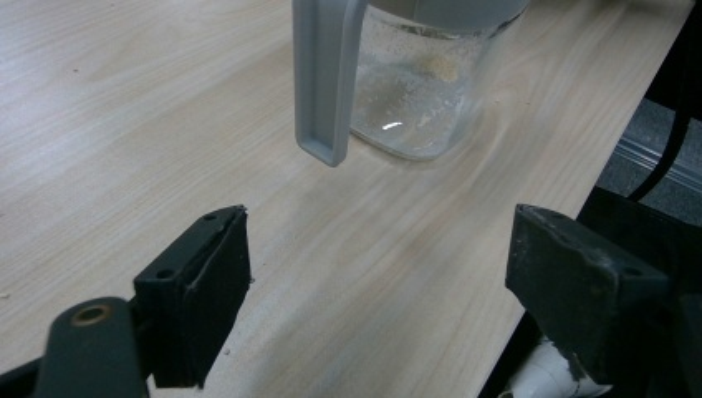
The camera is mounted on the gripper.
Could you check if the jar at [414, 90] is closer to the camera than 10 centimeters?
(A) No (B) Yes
(A) No
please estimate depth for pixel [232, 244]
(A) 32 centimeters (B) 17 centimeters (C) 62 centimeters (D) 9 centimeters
(D) 9 centimeters
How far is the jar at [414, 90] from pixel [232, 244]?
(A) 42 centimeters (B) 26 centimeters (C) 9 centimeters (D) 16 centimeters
(C) 9 centimeters
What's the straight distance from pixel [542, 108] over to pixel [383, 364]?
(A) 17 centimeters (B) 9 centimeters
(A) 17 centimeters
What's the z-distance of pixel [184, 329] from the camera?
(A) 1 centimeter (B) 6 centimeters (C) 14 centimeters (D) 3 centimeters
(B) 6 centimeters
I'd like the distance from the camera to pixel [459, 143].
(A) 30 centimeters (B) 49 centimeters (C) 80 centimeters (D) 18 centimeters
(D) 18 centimeters
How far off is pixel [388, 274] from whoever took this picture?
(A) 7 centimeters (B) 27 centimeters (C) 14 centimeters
(C) 14 centimeters
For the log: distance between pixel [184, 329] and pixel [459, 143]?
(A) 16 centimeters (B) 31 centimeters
(A) 16 centimeters
